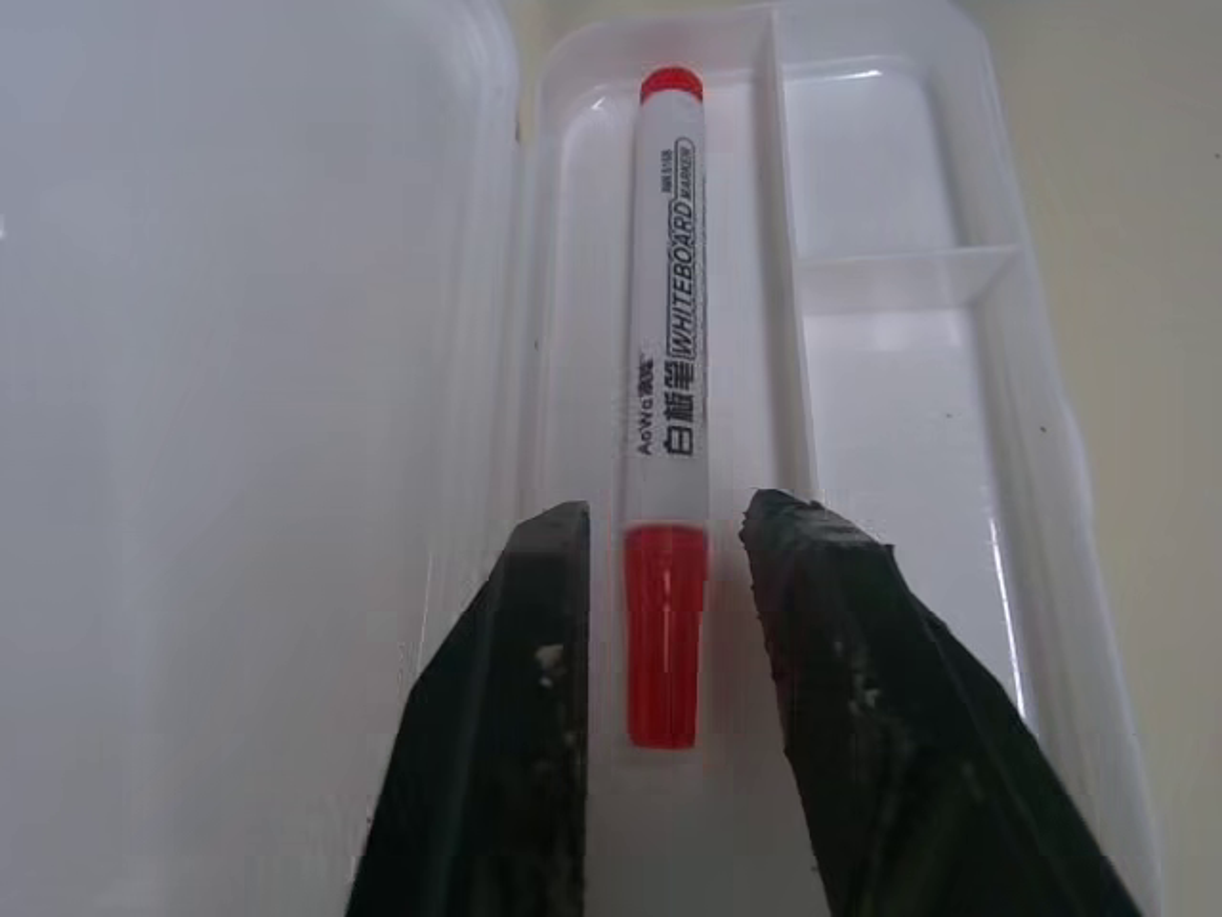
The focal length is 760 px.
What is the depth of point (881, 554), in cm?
7.8
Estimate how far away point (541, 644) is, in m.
0.069
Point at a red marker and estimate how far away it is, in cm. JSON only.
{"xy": [669, 434], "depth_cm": 13.0}
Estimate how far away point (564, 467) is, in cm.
13.4
